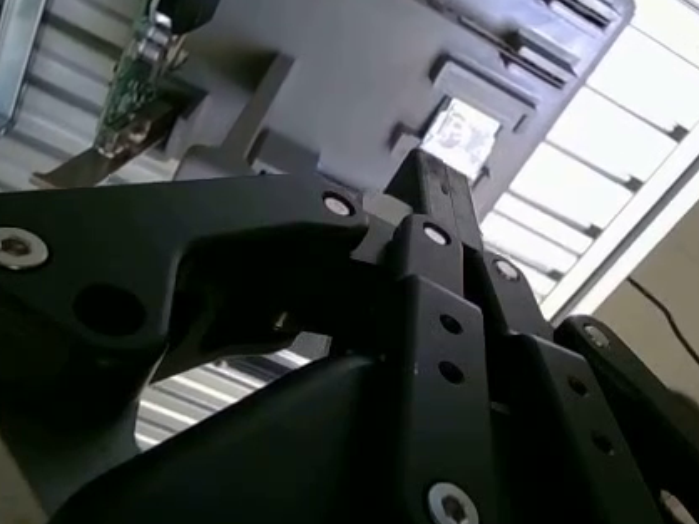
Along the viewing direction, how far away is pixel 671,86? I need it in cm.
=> Roughly 34.7 cm.
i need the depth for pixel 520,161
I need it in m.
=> Its depth is about 0.374 m.
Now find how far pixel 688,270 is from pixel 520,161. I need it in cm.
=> roughly 115.5 cm
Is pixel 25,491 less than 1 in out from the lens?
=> no
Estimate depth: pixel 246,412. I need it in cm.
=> The depth is 7.4 cm.
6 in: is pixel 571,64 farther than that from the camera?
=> yes
